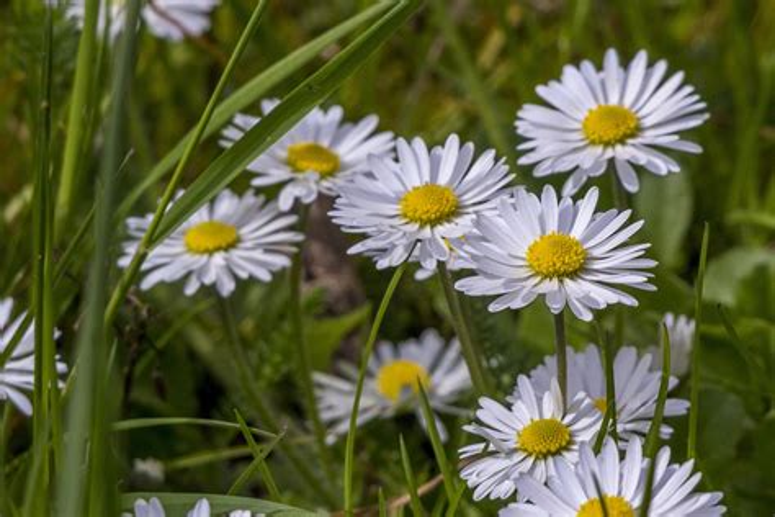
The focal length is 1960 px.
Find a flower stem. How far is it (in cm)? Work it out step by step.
Location: (463, 332)
Endpoints: (440, 262), (484, 393)
Size in the image = sqrt((484 - 440)**2 + (393 - 262)**2) = 138 px
Physical size ~ 1.7 cm
Depth = focal length * physical size / size in the image = 1960 * 1.7 / 138 = 24.1 cm
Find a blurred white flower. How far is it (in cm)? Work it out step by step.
Location: (609, 121)
Endpoints: (517, 148), (703, 103)
Size in the image = sqrt((703 - 517)**2 + (148 - 103)**2) = 191 px
Physical size ~ 2.6 cm
Depth = focal length * physical size / size in the image = 1960 * 2.6 / 191 = 26.7 cm
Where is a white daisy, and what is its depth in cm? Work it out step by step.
Location: (556, 254)
Endpoints: (466, 251), (654, 262)
Size in the image = sqrt((654 - 466)**2 + (262 - 251)**2) = 188 px
Physical size ~ 2.2 cm
Depth = focal length * physical size / size in the image = 1960 * 2.2 / 188 = 22.9 cm
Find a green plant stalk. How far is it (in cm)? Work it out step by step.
Location: (304, 349)
Endpoints: (301, 208), (327, 476)
Size in the image = sqrt((327 - 301)**2 + (476 - 208)**2) = 269 px
Physical size ~ 3.8 cm
Depth = focal length * physical size / size in the image = 1960 * 3.8 / 269 = 27.7 cm
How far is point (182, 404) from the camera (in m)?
0.316
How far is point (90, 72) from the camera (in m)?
0.283
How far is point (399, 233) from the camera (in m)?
0.238
